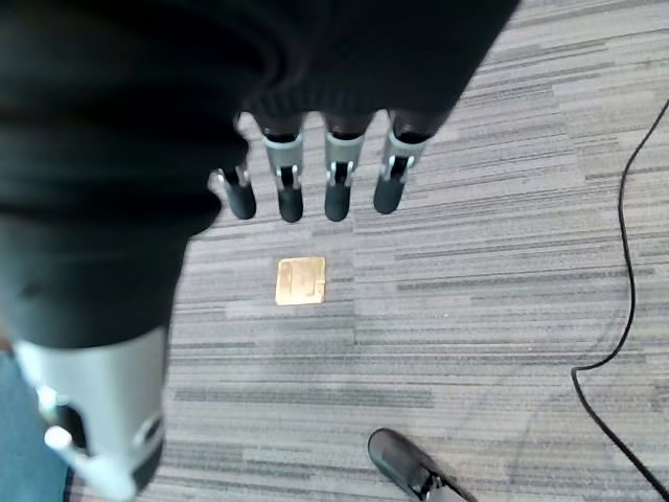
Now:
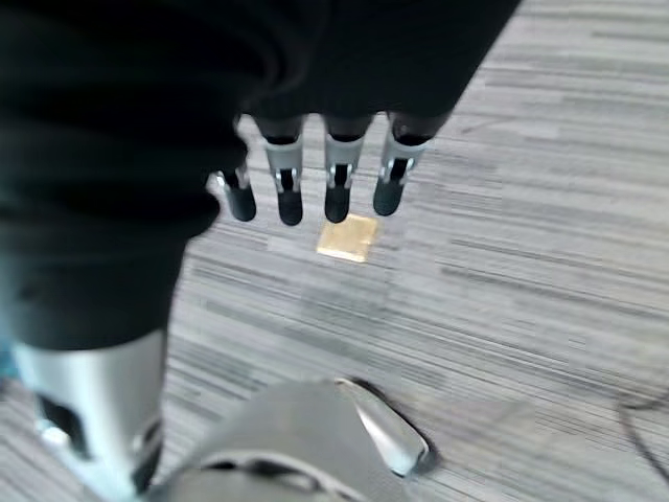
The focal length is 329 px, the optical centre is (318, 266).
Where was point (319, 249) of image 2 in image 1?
[278, 301]
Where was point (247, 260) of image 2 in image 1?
[208, 335]
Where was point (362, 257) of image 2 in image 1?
[320, 297]
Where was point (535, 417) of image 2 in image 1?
[526, 405]
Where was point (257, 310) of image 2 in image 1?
[232, 383]
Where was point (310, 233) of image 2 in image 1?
[267, 288]
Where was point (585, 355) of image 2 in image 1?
[549, 330]
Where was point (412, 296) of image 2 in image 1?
[378, 322]
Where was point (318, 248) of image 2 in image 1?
[277, 300]
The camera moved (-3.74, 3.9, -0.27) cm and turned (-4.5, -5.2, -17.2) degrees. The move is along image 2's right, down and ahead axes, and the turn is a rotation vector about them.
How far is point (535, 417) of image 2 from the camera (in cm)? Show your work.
Match in image 1: (526, 405)
Lens distortion: small
With the camera's turn undone = (526, 405) rotated by (4.5, 5.2, 17.2) degrees = (512, 443)
Shift in y = 443 - 417 = 26 px
Pixels from centre = 443 - 266 = 177 px
Depth = (focal length · move down - pixels from centre · move ahead) / shift = (329 · 3.9 - 177 · (-0.27)) / 26 = (1283.1 - (-47.79)) / 26 = 1330.89 / 26 = 51.2 cm
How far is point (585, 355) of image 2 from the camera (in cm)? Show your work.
Match in image 1: (549, 330)
Lens distortion: small
With the camera's turn undone = (549, 330) rotated by (4.5, 5.2, 17.2) degrees = (563, 380)
Shift in y = 380 - 355 = 25 px
Pixels from centre = 380 - 266 = 114 px
Depth = (focal length · move down - pixels from centre · move ahead) / shift = (329 · 3.9 - 114 · (-0.27)) / 25 = (1283.1 - (-30.78)) / 25 = 1313.88 / 25 = 52.6 cm
